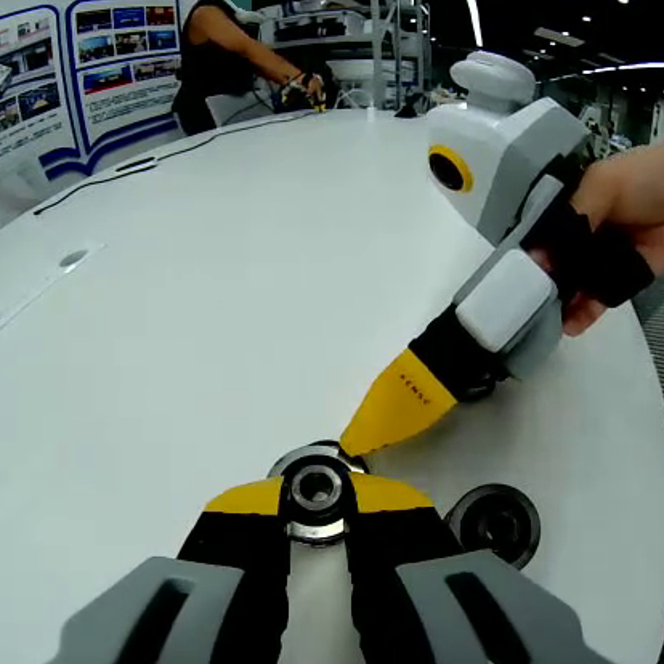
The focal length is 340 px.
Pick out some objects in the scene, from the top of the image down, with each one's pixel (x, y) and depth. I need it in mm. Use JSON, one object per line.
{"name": "white plastic bin", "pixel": [411, 44], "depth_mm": 2342}
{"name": "black round bearing", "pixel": [315, 475], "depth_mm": 126}
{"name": "black round bearing", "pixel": [498, 518], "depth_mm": 100}

